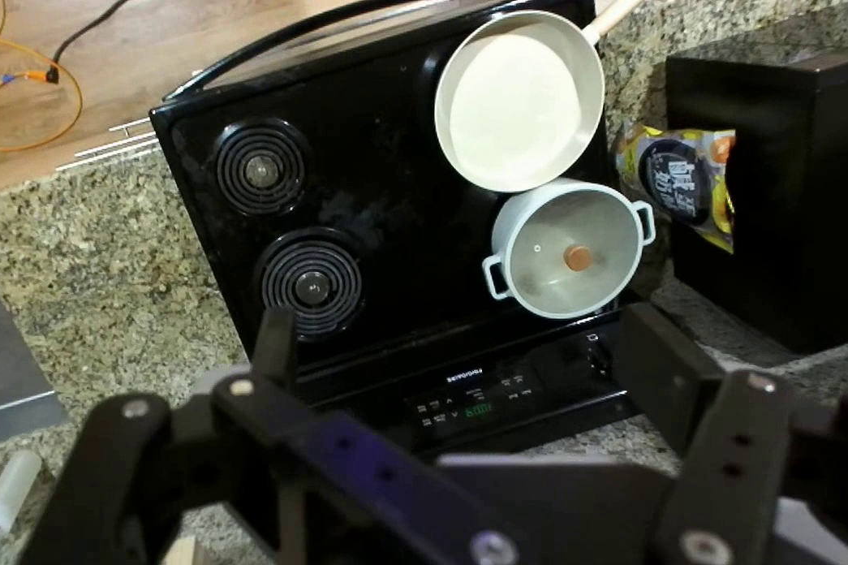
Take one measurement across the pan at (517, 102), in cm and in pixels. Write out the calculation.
Physical size ~ 25.1 cm
Edge pixels: (467, 37), (604, 98)
Size in pixels = sqrt((604 - 467)**2 + (98 - 37)**2) = 150 px
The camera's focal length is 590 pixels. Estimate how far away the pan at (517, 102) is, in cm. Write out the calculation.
Depth = focal length * physical size / size in pixels = 590 * 25.1 / 150 = 98.7 cm
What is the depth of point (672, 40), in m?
1.083
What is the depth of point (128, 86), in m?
1.751
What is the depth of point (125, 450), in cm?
9.6
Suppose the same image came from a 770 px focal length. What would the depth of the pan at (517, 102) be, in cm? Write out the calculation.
Depth = focal length * physical size / size in pixels = 770 * 25.1 / 150 = 128.8 cm
